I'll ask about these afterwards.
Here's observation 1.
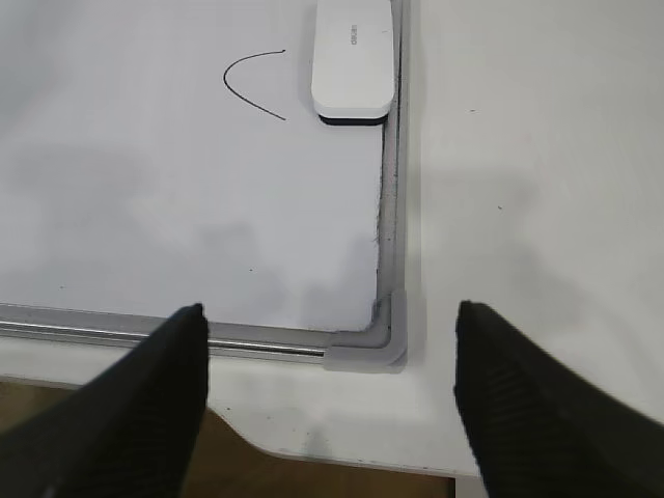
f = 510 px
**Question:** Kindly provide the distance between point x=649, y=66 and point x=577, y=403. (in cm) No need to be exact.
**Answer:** about 48 centimetres

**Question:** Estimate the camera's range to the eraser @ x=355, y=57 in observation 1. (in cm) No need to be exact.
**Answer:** about 43 centimetres

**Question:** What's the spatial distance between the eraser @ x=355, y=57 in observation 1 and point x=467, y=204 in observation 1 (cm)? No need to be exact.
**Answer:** about 16 centimetres

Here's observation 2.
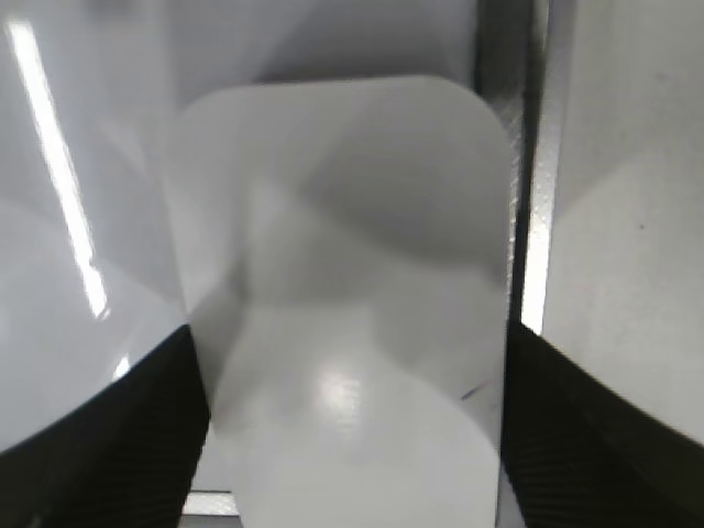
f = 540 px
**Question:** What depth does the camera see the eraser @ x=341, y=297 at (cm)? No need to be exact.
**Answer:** about 10 centimetres

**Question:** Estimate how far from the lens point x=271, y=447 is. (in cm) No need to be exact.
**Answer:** about 11 centimetres

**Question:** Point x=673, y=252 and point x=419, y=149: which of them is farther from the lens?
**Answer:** point x=673, y=252

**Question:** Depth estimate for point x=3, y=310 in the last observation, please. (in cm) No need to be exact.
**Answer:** about 16 centimetres

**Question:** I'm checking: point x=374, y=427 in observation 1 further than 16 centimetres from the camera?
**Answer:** yes

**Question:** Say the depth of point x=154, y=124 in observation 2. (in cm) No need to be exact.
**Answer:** about 13 centimetres

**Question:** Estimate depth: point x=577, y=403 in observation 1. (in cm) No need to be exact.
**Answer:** about 8 centimetres

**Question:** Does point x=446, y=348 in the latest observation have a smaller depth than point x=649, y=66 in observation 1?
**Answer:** yes

